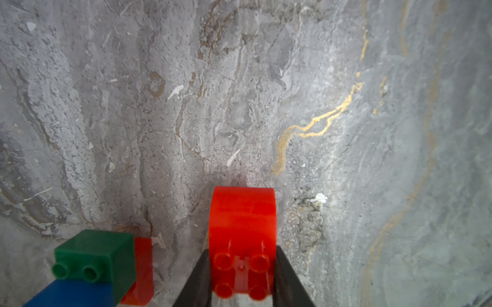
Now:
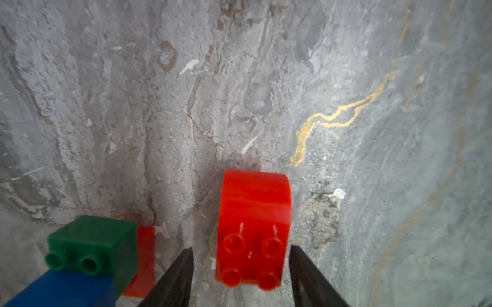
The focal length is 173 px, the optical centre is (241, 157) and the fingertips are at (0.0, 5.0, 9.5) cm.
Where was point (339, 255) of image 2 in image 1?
[327, 257]
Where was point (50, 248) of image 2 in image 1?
[56, 259]
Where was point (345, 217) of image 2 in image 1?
[328, 220]
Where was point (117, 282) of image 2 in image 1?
[116, 289]
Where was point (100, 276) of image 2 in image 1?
[99, 283]
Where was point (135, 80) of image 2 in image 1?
[130, 106]
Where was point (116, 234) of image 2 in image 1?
[114, 245]
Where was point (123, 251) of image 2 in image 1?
[122, 261]
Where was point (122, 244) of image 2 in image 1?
[121, 254]
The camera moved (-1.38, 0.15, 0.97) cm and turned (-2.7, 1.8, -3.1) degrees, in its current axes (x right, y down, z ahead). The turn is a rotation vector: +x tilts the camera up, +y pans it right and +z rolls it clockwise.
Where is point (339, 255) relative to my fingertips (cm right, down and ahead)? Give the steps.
Same point in image 1: (327, 257)
Lens distortion: small
Corrected for the turn = (327, 257) rotated by (2.7, -1.8, 3.1) degrees = (313, 249)
Shift in x = 313 - 339 = -26 px
Pixels from centre = 313 - 241 = 72 px
Depth = (focal length * move right - pixels from centre * move ahead) / shift = (173 * (-1.38) - 72 * 0.97) / (-26) = (-238.74 - 69.84) / (-26) = -308.58 / (-26) = 11.9 cm
Right of the camera ≈ 6.8 cm
Down from the camera ≈ 6.3 cm
Offset = (right, down, depth) - fingertips = (6.8, 6.3, 11.9) - (0.0, 5.0, 9.5) = (6.8, 1.3, 2.4) cm
Between the fingers? no
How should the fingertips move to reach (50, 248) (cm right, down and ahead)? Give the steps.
Same point in image 1: (56, 259)
Lens distortion: small
Corrected for the turn = (56, 259) rotated by (2.7, -1.8, 3.1) degrees = (44, 241)
Shift in y = 241 - 248 = -7 px, too small to triangulate
Depth by eye ≈ 8.0 cm
Right of the camera ≈ -8.9 cm
Down from the camera ≈ 4.0 cm
Offset = (right, down, depth) - fingertips = (-8.9, 4.0, 8.0) - (0.0, 5.0, 9.5) = (-8.9, -1.0, -1.5) cm
Between the fingers? no
